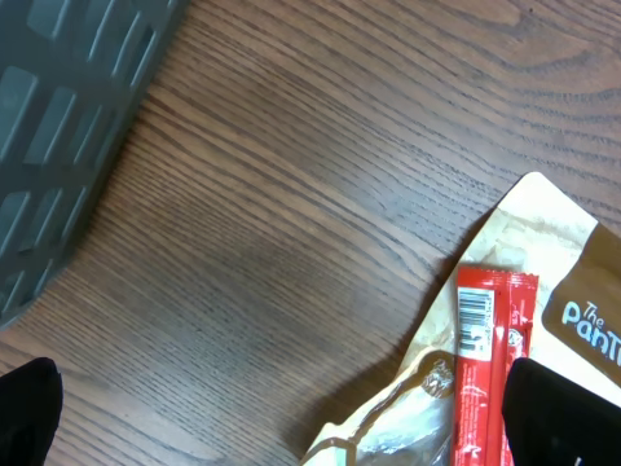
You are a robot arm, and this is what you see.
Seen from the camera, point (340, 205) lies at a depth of 8.8in.
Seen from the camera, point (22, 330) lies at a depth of 9.0in.
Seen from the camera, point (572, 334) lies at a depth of 8.1in.
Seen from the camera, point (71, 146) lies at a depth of 6.4in.
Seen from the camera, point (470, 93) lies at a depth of 8.6in.
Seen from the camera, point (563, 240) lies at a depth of 8.6in.
